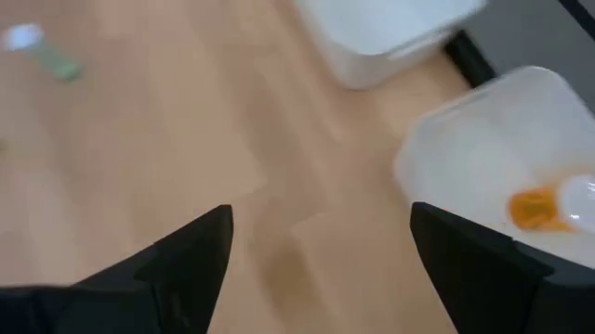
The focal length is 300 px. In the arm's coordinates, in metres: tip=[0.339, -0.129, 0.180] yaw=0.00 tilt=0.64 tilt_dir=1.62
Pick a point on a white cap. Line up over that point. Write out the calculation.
White cap: pixel (577, 189)
Where the gripper would land: (315, 241)
Gap right in the image ≈ 0.205 m
Gap up in the image ≈ 0.036 m
Image right, in the arm's axes = (cos(yaw), sin(yaw)) = (cos(0.00), sin(0.00)) = (1.000, 0.000)
Image up, in the arm's axes = (-sin(yaw), cos(yaw)) = (0.000, 1.000)
Move = gap right * image right + gap up * image up = 0.205 * (1.000, 0.000) + 0.036 * (0.000, 1.000) = (0.205, 0.036) m
Goal = tip + move = (0.339, -0.129) + (0.205, 0.036) = (0.544, -0.093) m
Length of the move = sqrt(0.205^2 + 0.036^2) = 0.208 m
Already lined up (within 0.02 m)? 0.208 >= 0.02, so no
